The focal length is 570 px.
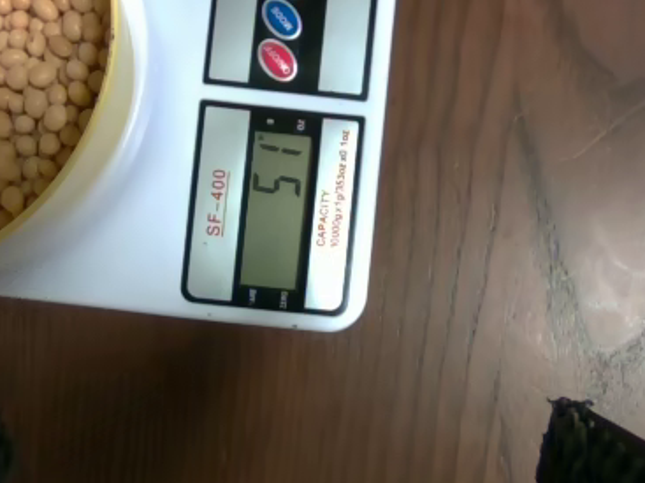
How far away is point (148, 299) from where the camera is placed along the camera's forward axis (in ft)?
0.624

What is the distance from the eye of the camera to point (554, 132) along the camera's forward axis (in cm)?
21.0

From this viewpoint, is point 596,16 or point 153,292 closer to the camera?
point 153,292

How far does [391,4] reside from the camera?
0.670ft

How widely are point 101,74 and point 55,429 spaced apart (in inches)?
5.20

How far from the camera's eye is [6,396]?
0.209m

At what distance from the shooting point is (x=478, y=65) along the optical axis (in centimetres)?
21.2

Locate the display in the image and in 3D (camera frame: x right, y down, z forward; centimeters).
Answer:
(276, 202), at (-1.6, -1.3, 19.5)

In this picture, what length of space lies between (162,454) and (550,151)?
179 mm

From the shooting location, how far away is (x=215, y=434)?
20.6cm

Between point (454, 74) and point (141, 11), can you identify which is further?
point (454, 74)

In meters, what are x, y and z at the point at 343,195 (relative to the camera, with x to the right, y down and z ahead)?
(0.007, -0.016, 0.197)

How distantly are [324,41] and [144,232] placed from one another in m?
0.091

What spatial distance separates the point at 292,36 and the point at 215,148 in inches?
1.89

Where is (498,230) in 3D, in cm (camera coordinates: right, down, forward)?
(6.2, -0.4, 20.9)

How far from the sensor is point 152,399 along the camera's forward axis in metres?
0.208

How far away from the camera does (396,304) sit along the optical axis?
8.17 inches
